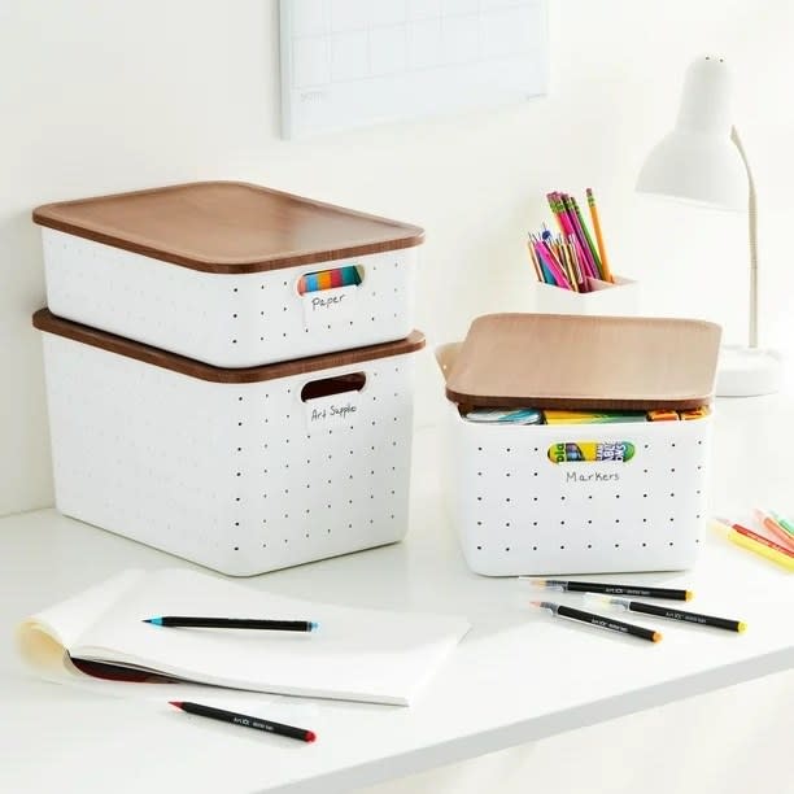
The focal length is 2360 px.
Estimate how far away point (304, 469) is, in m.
2.356
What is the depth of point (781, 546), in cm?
241.5
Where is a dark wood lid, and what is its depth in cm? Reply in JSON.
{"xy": [227, 225], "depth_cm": 239.9}
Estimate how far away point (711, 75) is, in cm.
273.2
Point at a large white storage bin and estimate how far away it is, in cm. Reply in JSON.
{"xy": [228, 271], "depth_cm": 224.6}
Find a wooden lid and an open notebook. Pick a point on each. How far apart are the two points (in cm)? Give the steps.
Wooden lid: pixel (219, 371), depth: about 228.6 cm
Open notebook: pixel (240, 655), depth: about 216.5 cm
Gap across the image: about 26.3 cm
Depth gap = 228.6 - 216.5 = 12.1 cm
Straight-line distance = sqrt(gap across the image^2 + depth gap^2) = sqrt(26.3^2 + 12.1^2) = 28.9 cm
